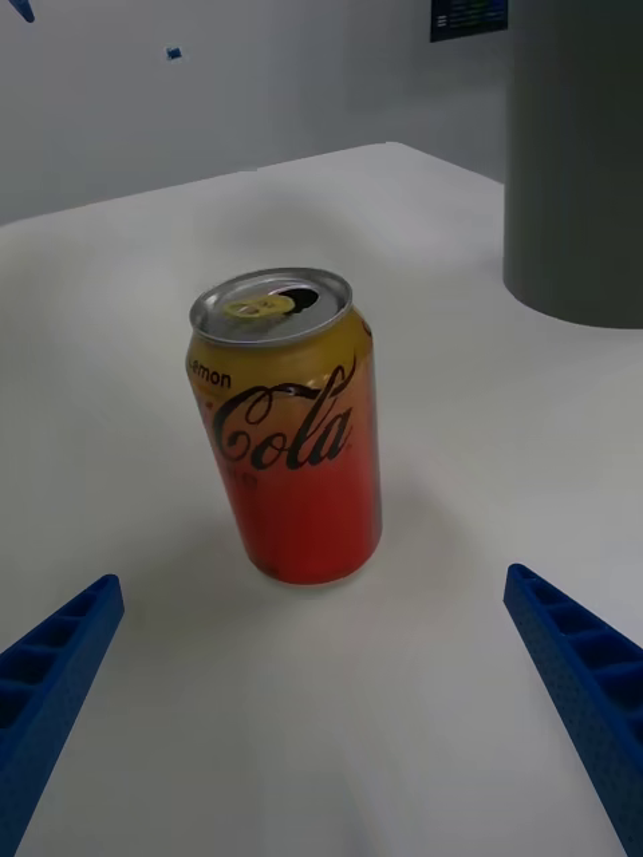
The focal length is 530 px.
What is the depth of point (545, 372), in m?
0.331
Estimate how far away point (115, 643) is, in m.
0.211
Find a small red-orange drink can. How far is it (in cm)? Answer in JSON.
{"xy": [284, 391], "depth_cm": 16.1}
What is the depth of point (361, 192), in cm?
66.0
